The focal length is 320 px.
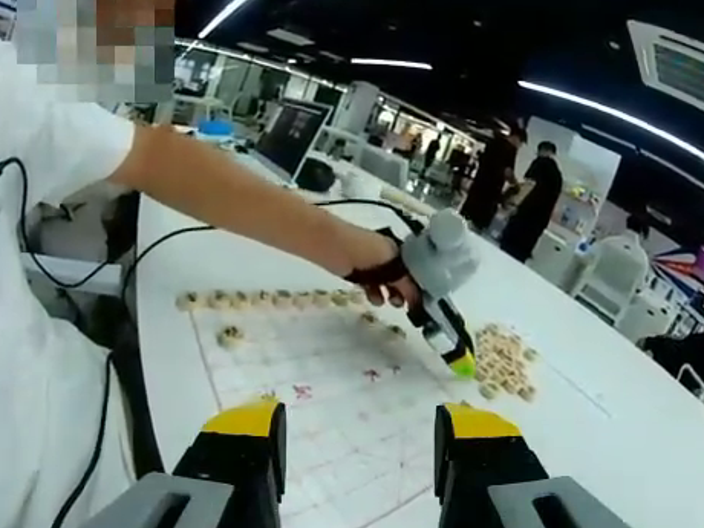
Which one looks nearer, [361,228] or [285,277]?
[361,228]

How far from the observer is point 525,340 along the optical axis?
21.23 inches

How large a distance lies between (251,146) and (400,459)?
3.957 ft

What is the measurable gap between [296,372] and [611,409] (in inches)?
21.37

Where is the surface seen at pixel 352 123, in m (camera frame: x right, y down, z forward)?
(0.005, -2.366, 5.087)

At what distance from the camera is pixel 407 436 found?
0.907ft

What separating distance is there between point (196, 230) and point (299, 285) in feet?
0.689

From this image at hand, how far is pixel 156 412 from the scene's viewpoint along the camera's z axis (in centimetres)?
20.8

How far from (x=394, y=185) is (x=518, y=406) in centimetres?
145.5

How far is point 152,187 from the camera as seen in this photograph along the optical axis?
29.0 cm

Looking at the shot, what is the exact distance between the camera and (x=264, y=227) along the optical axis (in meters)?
0.324

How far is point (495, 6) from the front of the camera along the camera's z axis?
2.084 metres

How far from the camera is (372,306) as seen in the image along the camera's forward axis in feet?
1.573

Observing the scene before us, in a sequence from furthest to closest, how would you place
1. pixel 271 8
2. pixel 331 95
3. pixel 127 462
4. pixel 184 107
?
pixel 331 95 → pixel 184 107 → pixel 271 8 → pixel 127 462

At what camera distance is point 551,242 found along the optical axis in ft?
9.333

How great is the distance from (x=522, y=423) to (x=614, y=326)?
2.380m

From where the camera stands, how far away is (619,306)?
6.141 feet

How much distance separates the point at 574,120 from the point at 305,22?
4601 mm

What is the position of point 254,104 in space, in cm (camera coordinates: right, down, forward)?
(-165.2, -266.9, 481.1)

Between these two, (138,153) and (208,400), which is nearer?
(208,400)

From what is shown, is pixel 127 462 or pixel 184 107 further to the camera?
pixel 184 107

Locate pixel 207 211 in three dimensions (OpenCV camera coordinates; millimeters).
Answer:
(-151, -54, 311)

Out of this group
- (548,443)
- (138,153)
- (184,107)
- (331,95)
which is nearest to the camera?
(138,153)
